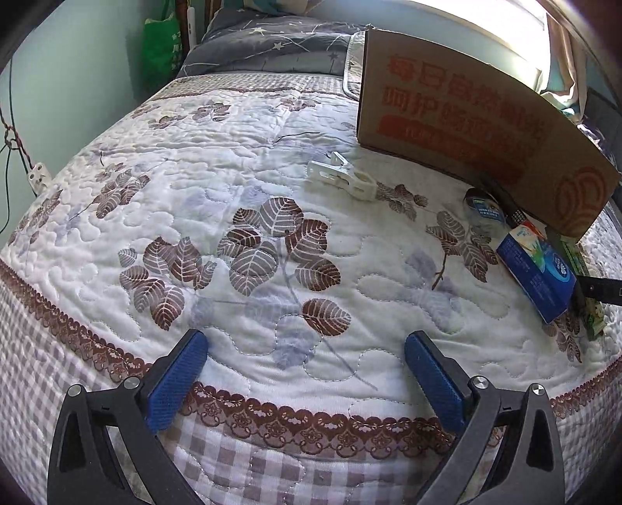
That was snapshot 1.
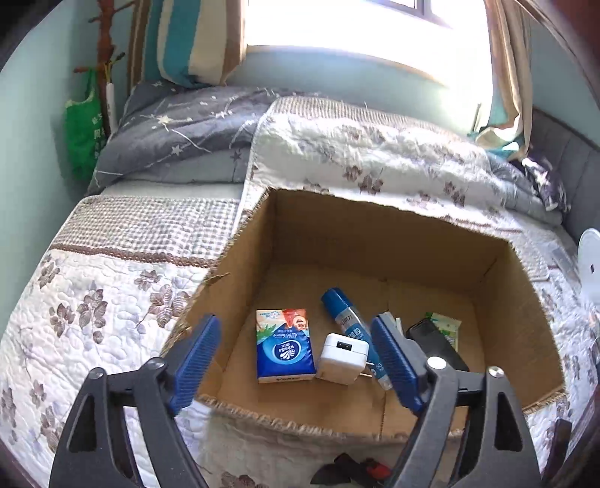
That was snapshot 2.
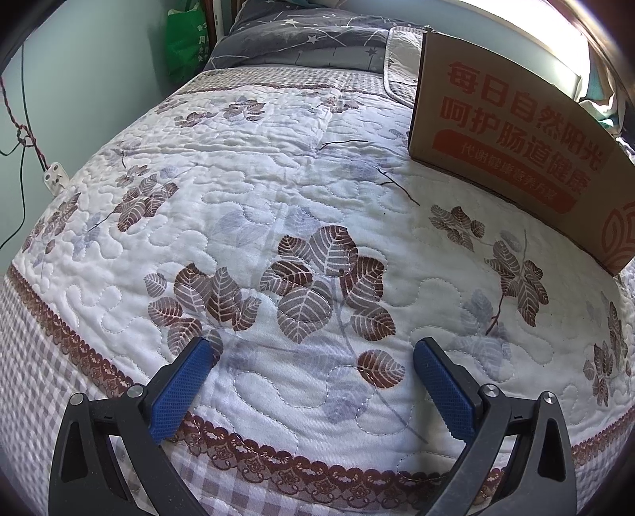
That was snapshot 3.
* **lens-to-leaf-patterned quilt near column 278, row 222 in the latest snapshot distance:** 0.149 metres
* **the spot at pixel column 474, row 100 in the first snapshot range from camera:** 0.130 metres
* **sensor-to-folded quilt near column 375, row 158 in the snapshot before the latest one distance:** 0.520 metres
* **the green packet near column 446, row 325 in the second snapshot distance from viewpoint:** 0.236 metres
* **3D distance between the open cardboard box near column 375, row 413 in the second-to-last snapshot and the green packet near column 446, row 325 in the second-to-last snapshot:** 0.142 metres
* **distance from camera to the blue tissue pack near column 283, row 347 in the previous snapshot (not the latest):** 0.205 metres
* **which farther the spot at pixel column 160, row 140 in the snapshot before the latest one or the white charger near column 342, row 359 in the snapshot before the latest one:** The spot at pixel column 160, row 140 in the snapshot before the latest one
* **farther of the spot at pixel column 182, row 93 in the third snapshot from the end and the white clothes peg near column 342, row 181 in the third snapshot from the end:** The spot at pixel column 182, row 93 in the third snapshot from the end
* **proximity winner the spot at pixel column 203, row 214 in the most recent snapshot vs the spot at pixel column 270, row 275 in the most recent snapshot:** The spot at pixel column 270, row 275 in the most recent snapshot
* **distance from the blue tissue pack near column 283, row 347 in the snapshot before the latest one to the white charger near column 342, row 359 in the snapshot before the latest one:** 0.059 metres
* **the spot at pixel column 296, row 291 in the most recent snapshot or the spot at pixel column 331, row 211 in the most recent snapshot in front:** The spot at pixel column 296, row 291 in the most recent snapshot
